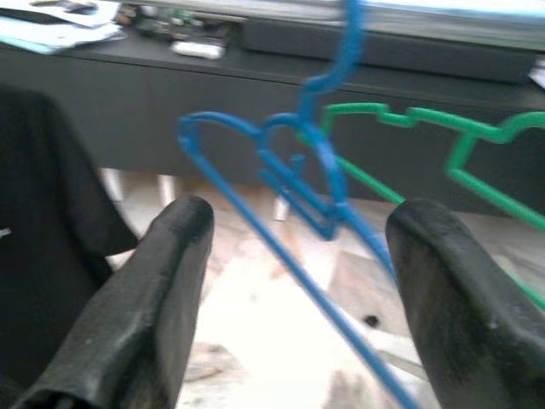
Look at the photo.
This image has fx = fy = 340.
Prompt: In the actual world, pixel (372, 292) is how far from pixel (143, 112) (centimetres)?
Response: The 3D distance between pixel (372, 292) and pixel (143, 112) comes to 81.1 cm.

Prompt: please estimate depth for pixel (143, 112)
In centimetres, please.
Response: The camera's distance to pixel (143, 112) comes out to 87.5 cm.

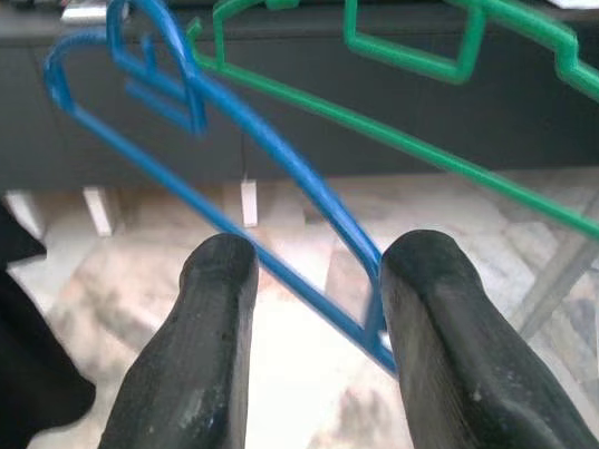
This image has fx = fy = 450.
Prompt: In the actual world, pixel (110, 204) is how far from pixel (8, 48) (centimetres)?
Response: The 3D distance between pixel (110, 204) and pixel (8, 48) comes to 43.0 cm.

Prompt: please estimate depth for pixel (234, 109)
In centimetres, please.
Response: The camera's distance to pixel (234, 109) comes out to 14.9 cm.

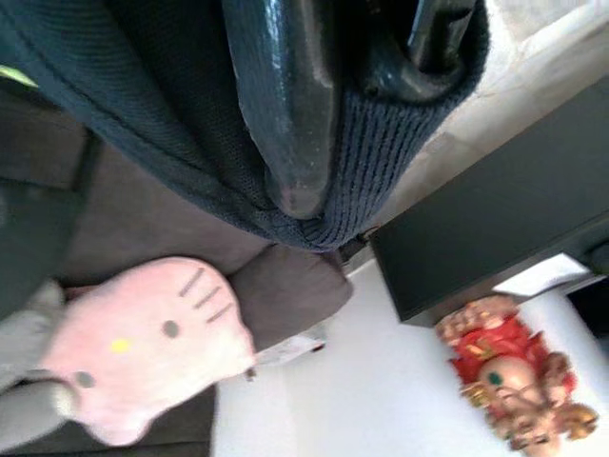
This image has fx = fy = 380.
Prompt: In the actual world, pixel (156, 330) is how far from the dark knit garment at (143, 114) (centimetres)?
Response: The 3D distance between pixel (156, 330) and the dark knit garment at (143, 114) comes to 71.2 cm.

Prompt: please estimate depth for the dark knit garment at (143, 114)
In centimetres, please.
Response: The camera's distance to the dark knit garment at (143, 114) comes out to 7.3 cm.

